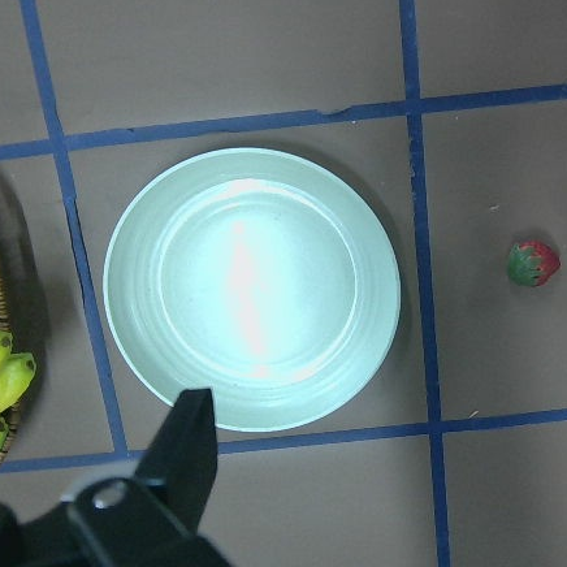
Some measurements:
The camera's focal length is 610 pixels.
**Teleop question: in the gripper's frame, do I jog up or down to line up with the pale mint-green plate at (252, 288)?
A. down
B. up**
A.

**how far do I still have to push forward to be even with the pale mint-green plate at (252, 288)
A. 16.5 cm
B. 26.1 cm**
B.

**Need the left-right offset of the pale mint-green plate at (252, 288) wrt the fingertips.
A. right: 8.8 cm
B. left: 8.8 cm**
B.

